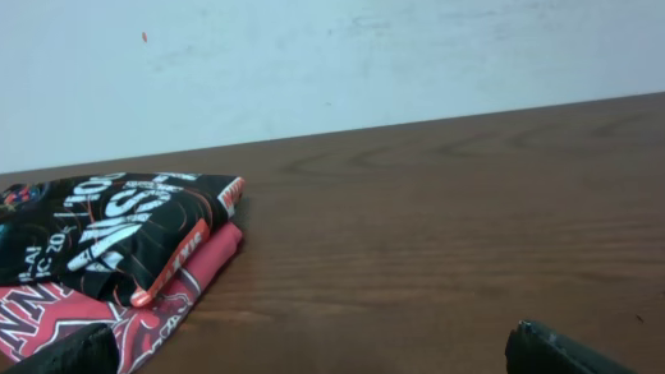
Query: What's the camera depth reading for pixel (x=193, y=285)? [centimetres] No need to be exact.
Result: 33 centimeters or so.
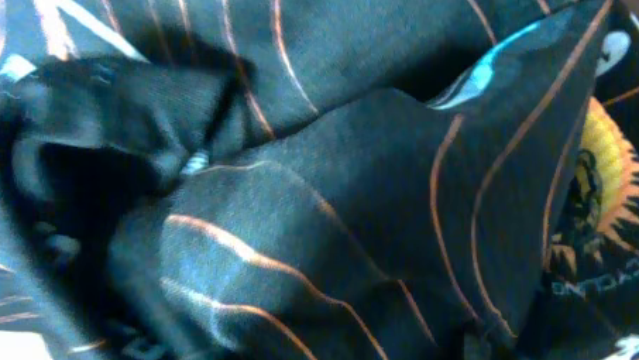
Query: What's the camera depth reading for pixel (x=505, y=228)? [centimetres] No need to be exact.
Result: 7 centimeters or so.
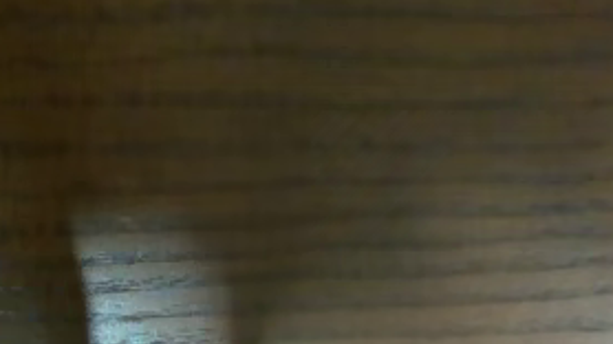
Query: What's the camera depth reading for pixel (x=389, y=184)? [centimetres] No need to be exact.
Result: 10 centimeters or so.
